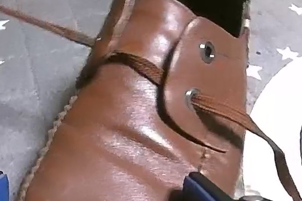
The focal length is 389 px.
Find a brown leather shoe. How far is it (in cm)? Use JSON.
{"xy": [137, 141], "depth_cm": 17.7}
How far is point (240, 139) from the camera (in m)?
0.205
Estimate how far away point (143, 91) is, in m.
0.185
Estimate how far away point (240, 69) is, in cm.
21.9
